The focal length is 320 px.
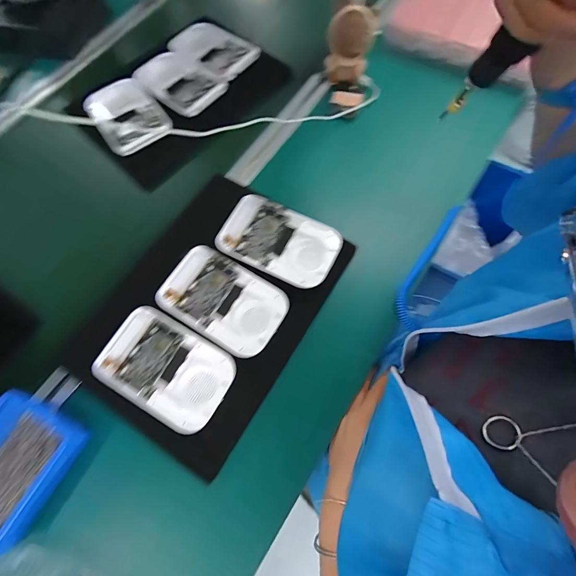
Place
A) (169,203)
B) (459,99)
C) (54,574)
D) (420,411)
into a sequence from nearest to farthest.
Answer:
1. (420,411)
2. (459,99)
3. (54,574)
4. (169,203)

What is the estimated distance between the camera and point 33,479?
34.5cm

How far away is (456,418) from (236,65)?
62.5 centimetres

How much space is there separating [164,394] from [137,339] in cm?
7.8

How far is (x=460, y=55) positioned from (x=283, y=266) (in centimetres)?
49.4

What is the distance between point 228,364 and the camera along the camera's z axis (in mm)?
381

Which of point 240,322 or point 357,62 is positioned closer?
point 240,322

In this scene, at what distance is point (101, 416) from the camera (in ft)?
1.300

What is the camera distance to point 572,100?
258mm

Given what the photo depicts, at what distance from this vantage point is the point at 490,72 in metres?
0.230

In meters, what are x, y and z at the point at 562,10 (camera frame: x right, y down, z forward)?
(0.147, -0.149, 0.169)

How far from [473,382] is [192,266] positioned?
13.54 inches

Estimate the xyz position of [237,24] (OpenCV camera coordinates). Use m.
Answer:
(-0.257, -1.330, 1.595)

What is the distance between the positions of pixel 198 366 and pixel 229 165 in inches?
17.43

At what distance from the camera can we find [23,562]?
1.057 feet

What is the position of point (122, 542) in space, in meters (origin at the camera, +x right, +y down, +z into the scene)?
(-0.189, 0.291, 0.361)

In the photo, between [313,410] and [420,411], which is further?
[313,410]

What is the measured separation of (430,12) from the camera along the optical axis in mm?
720

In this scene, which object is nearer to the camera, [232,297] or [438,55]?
[232,297]

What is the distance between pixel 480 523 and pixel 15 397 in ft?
1.466

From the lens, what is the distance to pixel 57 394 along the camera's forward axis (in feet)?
1.242

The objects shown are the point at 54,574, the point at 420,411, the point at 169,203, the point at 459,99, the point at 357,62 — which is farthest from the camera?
the point at 169,203

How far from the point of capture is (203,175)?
66.8 centimetres
